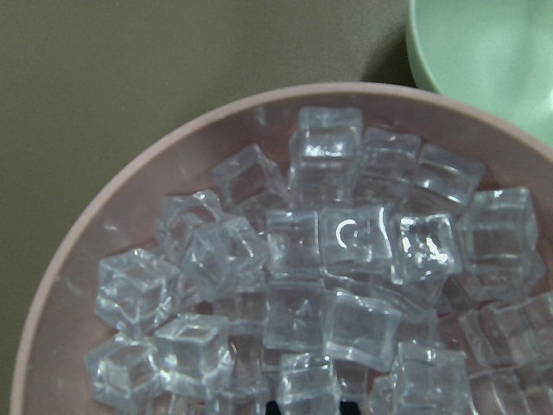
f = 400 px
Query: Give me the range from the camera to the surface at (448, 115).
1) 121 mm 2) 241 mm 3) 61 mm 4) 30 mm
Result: 1) 121 mm
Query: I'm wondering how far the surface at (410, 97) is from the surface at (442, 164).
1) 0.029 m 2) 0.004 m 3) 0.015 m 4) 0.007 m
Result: 1) 0.029 m
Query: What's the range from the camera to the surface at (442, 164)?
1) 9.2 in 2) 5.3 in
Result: 2) 5.3 in
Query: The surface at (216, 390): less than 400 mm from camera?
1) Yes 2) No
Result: 1) Yes
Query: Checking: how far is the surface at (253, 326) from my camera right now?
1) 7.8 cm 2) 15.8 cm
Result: 2) 15.8 cm
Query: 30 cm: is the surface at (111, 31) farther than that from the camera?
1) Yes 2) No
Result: 2) No
